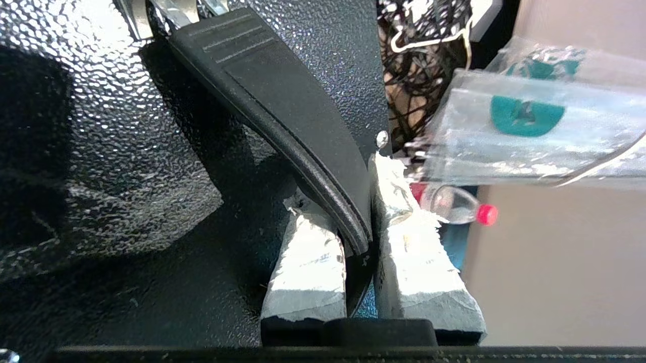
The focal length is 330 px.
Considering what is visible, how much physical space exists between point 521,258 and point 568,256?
7.3 centimetres

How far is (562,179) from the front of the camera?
17.58 inches

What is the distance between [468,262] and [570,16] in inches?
20.15

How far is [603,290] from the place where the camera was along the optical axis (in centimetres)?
49.3

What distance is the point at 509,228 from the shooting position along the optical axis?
0.61 metres

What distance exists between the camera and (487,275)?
2.081 feet

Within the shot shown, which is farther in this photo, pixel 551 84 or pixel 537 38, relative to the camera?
pixel 537 38

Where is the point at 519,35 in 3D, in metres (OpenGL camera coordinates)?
(0.416, 0.308, -0.668)

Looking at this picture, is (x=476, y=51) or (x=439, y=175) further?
(x=476, y=51)

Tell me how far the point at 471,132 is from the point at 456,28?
308 mm

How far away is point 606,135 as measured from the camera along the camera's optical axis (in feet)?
1.35

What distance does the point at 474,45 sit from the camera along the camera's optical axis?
0.79m

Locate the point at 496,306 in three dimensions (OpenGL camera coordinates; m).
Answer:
(0.333, -0.234, -0.606)

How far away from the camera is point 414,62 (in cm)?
67.2

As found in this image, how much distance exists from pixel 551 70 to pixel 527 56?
72 mm

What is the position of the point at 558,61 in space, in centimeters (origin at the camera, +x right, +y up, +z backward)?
(40.5, 20.5, -54.1)

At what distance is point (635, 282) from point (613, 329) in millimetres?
78

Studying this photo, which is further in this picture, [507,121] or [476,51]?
[476,51]

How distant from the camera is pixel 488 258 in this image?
63.8 centimetres

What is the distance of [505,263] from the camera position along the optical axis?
60.8cm

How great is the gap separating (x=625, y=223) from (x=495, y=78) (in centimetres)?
29.9
